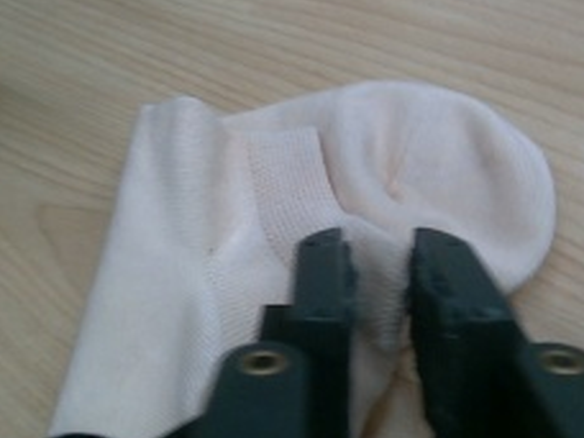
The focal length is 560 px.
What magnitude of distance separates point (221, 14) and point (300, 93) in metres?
0.051

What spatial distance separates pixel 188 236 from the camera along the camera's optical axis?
0.111 metres

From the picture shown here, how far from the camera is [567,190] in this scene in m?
0.136

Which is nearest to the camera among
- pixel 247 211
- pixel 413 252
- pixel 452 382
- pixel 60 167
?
pixel 452 382

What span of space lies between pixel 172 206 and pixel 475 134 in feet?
0.235

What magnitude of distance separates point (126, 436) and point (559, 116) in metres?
0.135

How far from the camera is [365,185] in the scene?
4.72 inches

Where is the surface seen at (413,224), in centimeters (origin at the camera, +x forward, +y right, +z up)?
(11.2, 2.5, -0.1)

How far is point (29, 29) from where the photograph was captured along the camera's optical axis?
204 mm

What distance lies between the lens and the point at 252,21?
19.3cm

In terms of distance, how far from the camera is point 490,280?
0.079 m

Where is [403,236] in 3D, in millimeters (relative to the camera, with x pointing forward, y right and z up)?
(106, 22, -4)

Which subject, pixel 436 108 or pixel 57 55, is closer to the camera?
pixel 436 108

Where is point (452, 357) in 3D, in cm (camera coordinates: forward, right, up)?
(7.1, 2.1, -1.8)

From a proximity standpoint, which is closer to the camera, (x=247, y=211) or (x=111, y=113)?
(x=247, y=211)

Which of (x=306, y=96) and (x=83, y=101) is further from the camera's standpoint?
(x=83, y=101)

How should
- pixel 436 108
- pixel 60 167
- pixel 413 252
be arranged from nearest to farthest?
1. pixel 413 252
2. pixel 436 108
3. pixel 60 167

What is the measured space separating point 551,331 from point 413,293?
0.047 m

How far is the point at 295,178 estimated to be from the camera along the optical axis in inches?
4.85

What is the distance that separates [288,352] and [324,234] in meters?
0.033

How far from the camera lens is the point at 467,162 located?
127 mm

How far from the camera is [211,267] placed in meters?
0.105

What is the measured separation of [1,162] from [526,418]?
157 millimetres
